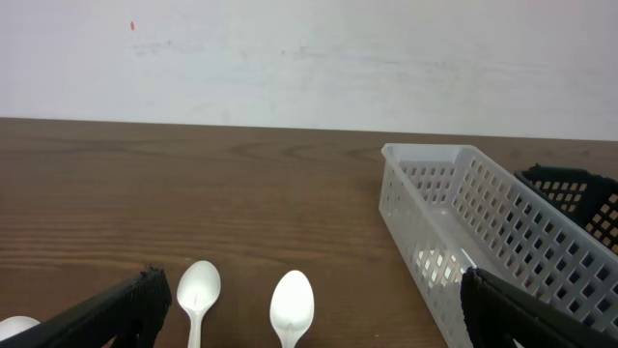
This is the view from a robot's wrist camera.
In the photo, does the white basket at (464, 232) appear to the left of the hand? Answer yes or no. no
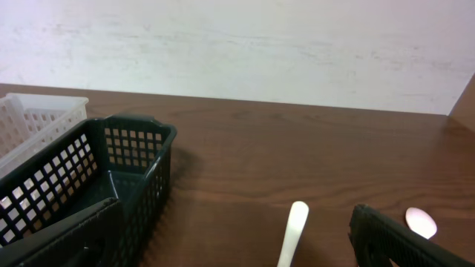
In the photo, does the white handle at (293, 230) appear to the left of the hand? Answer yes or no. no
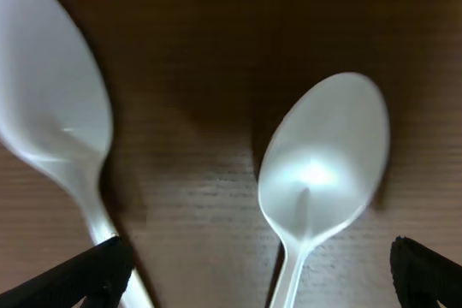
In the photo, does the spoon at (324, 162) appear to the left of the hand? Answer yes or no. no
